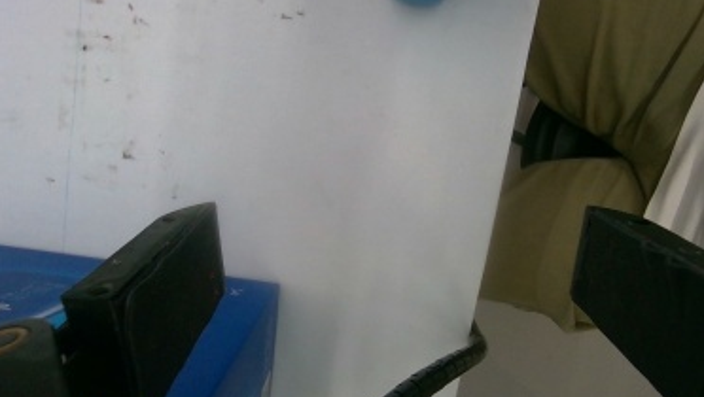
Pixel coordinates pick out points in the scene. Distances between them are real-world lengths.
the spot at x=140, y=63 / the spot at x=458, y=161 distance - 0.221 meters
3D distance between the spot at x=462, y=322 and the spot at x=322, y=182 - 0.139 meters
depth of the spot at x=521, y=2 - 0.260 meters
measured distance the spot at x=500, y=312 to the spot at x=203, y=169 - 0.850 meters
